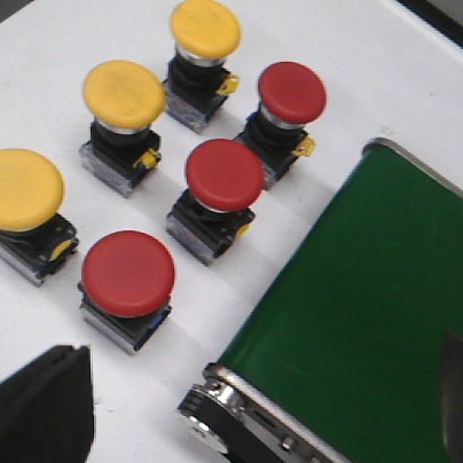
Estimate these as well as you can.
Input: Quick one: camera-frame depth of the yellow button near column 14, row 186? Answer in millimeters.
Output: Its depth is about 237 millimeters.
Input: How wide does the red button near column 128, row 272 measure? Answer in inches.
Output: Looks like 1.5 inches.
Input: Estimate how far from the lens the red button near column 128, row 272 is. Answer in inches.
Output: About 9.3 inches.
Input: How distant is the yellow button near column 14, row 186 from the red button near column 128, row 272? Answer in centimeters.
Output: approx 6.0 centimeters
